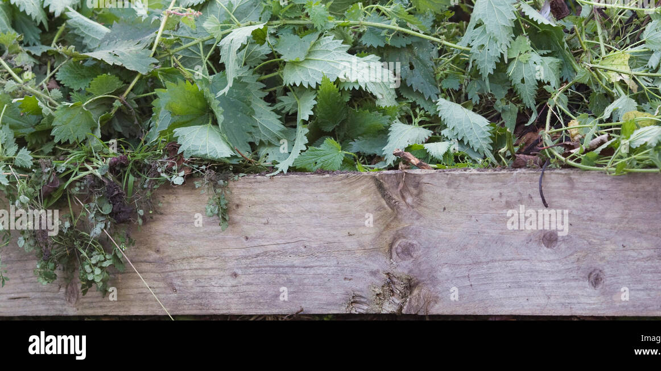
The camera sees the twig near 129,264 at a depth of 1006 mm.
The real-world length of the twig near 129,264 comes to approximately 166 mm.
